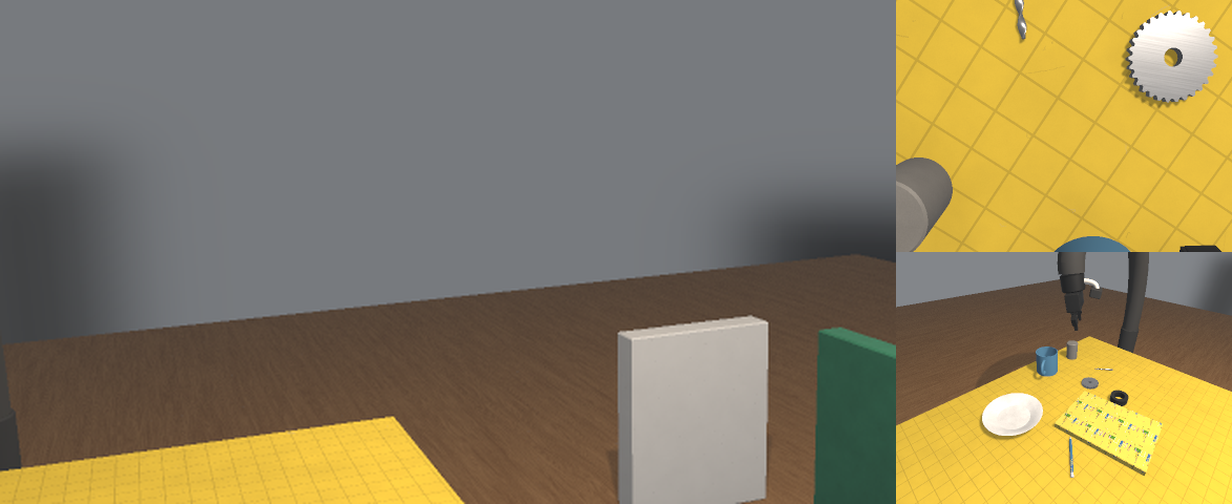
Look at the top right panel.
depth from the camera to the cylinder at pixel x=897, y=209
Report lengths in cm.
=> 19.3
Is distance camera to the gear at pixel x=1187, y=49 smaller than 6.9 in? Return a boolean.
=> false
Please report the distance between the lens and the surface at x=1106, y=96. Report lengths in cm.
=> 26.1
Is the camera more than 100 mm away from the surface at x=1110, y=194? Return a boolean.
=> true
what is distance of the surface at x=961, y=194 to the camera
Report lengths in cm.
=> 26.0
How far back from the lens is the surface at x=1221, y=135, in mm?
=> 270
